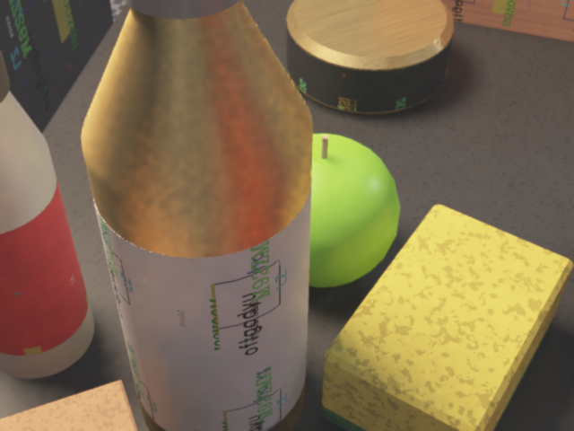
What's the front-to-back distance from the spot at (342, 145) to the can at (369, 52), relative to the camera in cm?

7.9

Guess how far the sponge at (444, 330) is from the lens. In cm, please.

29.1

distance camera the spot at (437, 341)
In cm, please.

28.8

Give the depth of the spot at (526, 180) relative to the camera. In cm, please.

39.9

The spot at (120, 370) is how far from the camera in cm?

32.5

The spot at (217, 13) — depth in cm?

19.1

